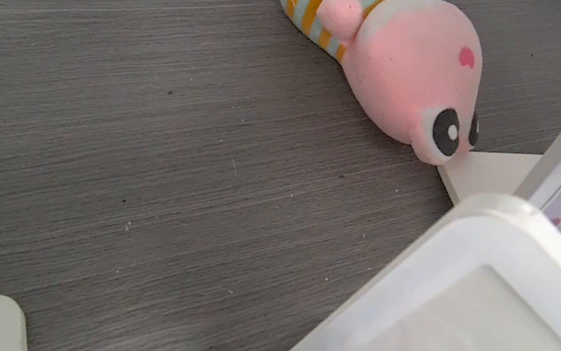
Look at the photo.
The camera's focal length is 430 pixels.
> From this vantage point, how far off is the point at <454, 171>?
13.7 inches
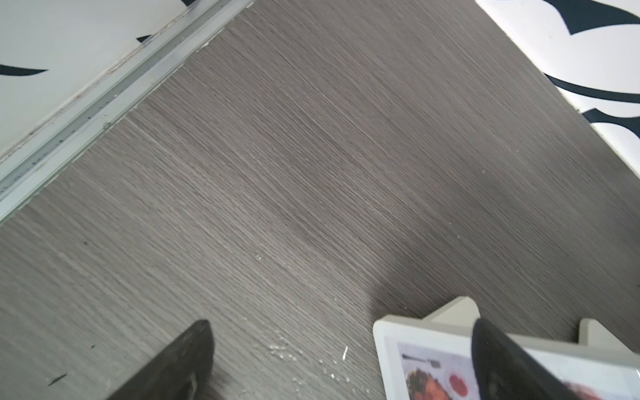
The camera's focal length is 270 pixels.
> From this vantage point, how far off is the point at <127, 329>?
7.8 inches
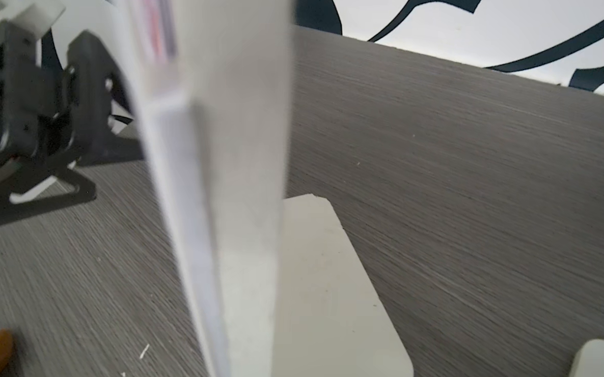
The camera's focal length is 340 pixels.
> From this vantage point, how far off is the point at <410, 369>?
7.3 inches
